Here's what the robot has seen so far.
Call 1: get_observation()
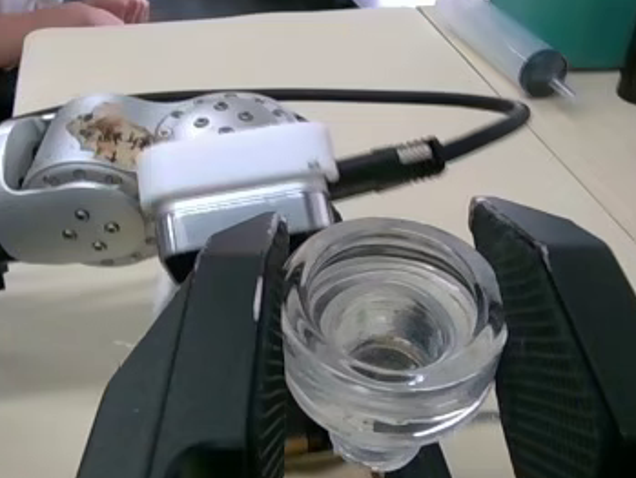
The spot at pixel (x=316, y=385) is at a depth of 8.7cm.
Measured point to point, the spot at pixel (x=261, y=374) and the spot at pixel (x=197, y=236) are 11.9cm apart.
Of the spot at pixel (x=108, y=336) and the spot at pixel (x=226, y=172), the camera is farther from the spot at pixel (x=108, y=336).
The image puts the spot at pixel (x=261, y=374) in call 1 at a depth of 6.6cm.
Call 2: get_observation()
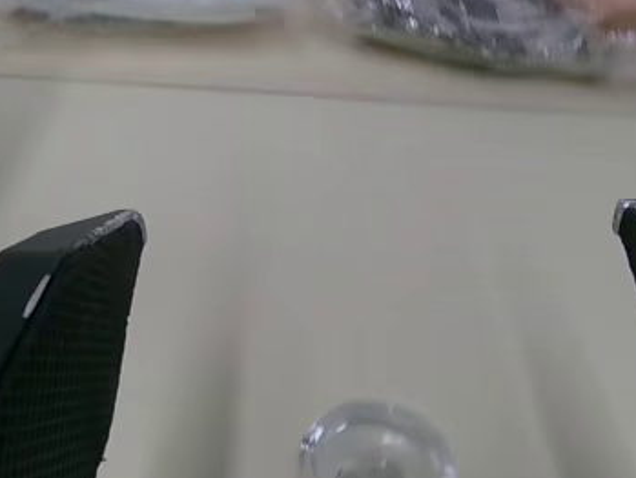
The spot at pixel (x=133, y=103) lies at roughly 25.9cm from the camera.
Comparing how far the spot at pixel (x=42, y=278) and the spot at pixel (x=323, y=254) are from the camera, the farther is the spot at pixel (x=323, y=254).
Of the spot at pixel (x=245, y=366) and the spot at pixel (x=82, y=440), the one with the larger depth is the spot at pixel (x=245, y=366).
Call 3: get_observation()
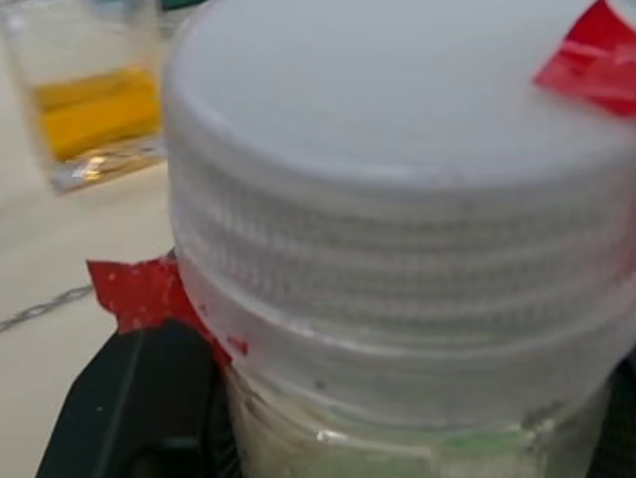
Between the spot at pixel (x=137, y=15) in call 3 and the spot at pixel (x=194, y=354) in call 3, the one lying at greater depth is the spot at pixel (x=137, y=15) in call 3.
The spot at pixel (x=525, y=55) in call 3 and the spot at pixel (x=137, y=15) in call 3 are 43.2cm apart.
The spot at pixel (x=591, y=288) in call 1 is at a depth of 7.3cm.
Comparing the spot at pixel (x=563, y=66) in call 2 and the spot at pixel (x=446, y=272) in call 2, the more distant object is the spot at pixel (x=563, y=66) in call 2.
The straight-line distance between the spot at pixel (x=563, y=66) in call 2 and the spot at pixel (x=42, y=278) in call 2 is 25.9cm.
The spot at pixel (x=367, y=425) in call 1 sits 8.7cm from the camera.
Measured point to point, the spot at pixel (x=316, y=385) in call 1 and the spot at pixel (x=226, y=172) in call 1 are 10.9cm apart.
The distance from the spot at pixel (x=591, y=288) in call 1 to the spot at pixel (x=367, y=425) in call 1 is 3.1cm.
